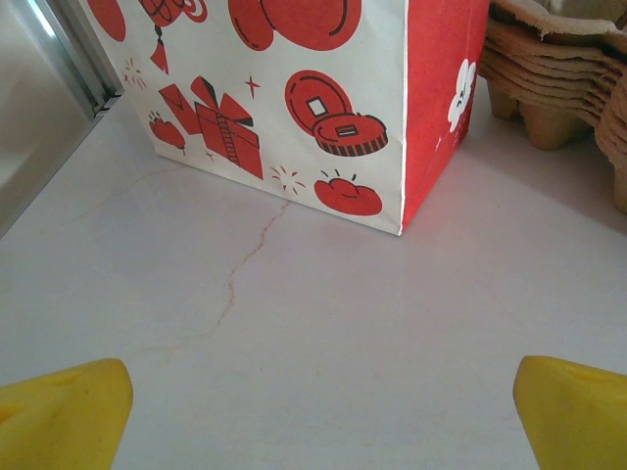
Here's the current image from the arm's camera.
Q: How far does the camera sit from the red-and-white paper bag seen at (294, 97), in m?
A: 0.18 m
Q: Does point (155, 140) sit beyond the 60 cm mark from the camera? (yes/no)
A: No
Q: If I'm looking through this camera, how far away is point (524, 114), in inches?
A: 9 in
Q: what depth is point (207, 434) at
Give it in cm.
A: 16 cm
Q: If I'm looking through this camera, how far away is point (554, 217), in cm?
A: 20 cm
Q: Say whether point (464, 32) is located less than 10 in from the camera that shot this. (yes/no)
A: Yes
